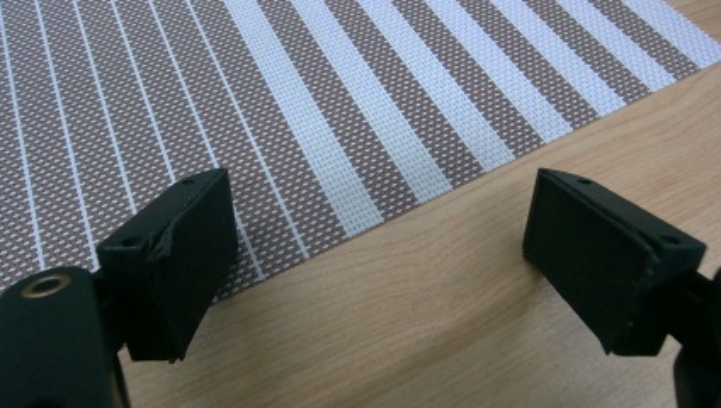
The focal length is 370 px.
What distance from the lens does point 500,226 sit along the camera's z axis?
10.7cm

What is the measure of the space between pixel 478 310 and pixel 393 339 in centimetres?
2.4

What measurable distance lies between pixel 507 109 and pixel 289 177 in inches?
2.98

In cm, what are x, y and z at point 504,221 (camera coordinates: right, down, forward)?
(4.2, 0.5, 10.8)

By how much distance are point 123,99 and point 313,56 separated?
0.068 metres

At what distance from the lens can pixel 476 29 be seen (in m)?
0.139

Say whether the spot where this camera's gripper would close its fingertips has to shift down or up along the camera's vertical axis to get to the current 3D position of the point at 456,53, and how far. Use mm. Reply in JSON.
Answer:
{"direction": "up", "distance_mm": 50}

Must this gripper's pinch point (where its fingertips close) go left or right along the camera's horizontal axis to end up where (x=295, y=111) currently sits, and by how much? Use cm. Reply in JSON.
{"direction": "left", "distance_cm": 2.7}

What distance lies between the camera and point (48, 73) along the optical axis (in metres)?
0.133

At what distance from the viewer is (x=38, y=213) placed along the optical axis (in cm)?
11.0

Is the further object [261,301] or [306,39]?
[306,39]

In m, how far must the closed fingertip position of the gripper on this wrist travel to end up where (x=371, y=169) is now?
0.009

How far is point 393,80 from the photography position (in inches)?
5.08

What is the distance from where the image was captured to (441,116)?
12.3 centimetres

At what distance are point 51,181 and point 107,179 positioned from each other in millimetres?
18

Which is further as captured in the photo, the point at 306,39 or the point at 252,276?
the point at 306,39

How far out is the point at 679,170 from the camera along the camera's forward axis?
0.114 m

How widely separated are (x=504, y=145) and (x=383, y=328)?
0.069 meters

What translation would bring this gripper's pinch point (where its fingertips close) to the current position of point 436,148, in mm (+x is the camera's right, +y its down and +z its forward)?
(19, -13, 10)

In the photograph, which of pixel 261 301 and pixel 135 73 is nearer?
pixel 261 301

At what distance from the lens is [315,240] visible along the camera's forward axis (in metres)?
0.105

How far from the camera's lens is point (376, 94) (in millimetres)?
127

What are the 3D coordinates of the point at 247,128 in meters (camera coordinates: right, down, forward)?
(-0.037, -0.025, 0.121)

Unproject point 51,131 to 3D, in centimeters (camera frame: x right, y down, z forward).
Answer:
(-10.3, -2.4, 12.3)

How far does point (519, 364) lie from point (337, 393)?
4.7 centimetres
